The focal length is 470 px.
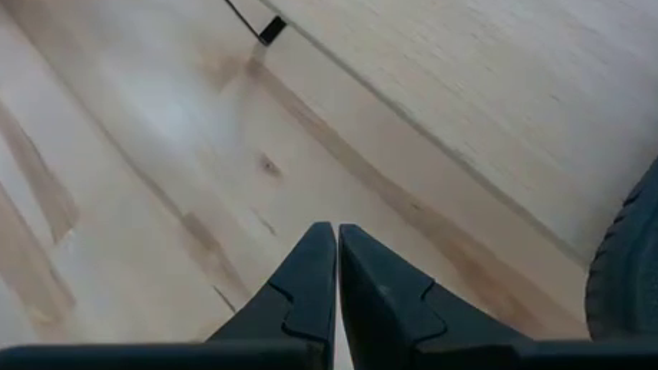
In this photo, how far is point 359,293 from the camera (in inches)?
3.44

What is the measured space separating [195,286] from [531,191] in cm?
24.3

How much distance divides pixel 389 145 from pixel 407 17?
14.9cm

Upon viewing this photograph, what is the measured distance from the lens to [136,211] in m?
0.337

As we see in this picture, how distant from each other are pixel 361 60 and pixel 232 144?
0.187 metres

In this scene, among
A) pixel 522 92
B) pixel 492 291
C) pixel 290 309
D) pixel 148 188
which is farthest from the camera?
pixel 148 188

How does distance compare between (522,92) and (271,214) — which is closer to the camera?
(522,92)

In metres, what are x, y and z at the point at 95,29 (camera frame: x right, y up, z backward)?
(-0.195, 0.130, -0.372)

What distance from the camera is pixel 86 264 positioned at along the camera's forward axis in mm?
340

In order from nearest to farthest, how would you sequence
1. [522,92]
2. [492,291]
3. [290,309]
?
[290,309], [522,92], [492,291]

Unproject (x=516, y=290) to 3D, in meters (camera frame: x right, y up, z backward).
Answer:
(0.106, -0.059, -0.273)

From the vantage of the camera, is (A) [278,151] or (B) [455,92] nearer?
(B) [455,92]

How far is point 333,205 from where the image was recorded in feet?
0.998

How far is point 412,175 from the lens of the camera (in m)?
0.296

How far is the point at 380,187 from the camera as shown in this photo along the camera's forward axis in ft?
0.982

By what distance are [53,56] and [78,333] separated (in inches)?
8.98

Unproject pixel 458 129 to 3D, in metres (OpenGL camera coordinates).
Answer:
(0.040, 0.017, -0.147)

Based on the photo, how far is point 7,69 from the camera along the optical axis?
0.388 meters

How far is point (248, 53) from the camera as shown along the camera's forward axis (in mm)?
335

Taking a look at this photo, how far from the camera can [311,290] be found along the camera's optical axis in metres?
0.072

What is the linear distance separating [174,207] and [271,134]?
8.8 centimetres

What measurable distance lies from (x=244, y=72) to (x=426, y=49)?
20.7 cm

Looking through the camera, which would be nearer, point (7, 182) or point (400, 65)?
point (400, 65)
